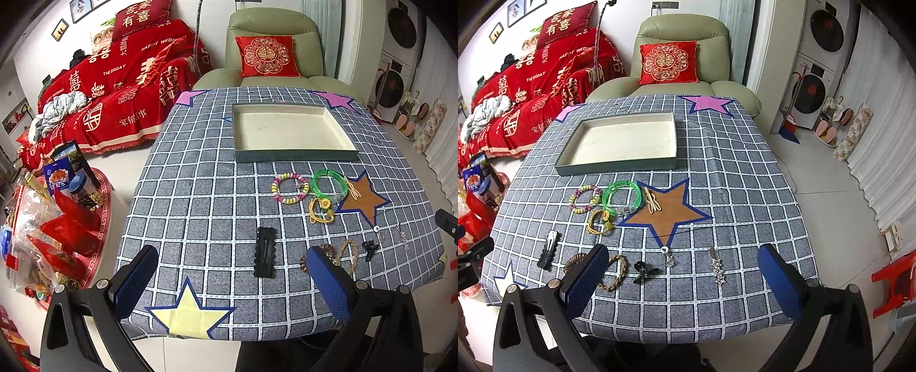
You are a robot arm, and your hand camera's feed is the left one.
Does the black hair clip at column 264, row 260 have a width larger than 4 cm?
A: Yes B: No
B
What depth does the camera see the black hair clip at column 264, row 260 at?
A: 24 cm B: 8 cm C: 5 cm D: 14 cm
A
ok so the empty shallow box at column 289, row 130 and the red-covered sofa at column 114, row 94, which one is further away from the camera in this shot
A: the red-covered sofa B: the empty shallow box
A
